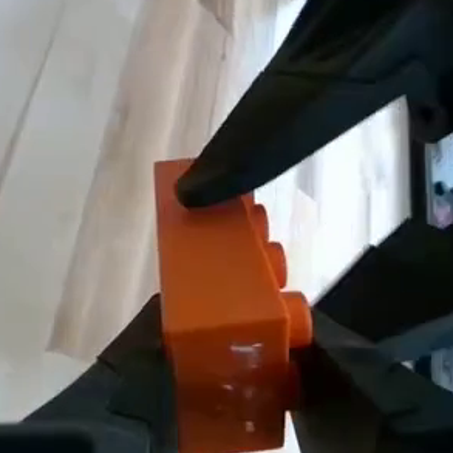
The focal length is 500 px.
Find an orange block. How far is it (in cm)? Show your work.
Position in the image: (234, 322)
Opposite edges: (162, 311), (304, 298)
Apparent span = √((304 - 162)² + (311 - 298)²) = 143 px
True span ≈ 2.5 cm
Distance = focal length × true span / apparent span = 500 × 2.5 / 143 = 8.7 cm
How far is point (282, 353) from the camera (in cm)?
8.6
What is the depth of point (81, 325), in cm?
24.5
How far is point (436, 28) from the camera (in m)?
0.095
